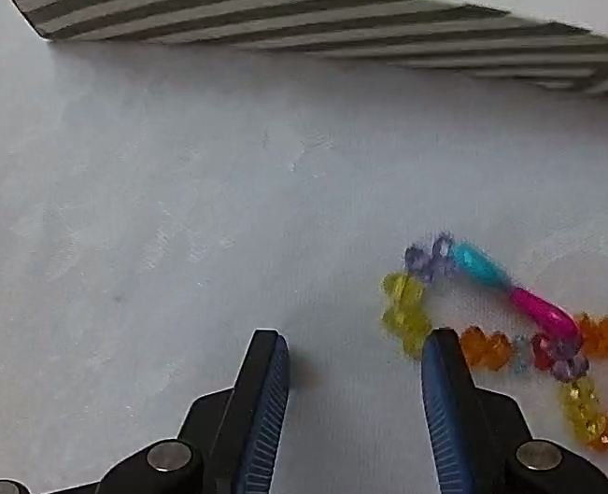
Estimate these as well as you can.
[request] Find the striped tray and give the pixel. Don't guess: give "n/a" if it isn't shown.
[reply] x=318, y=21
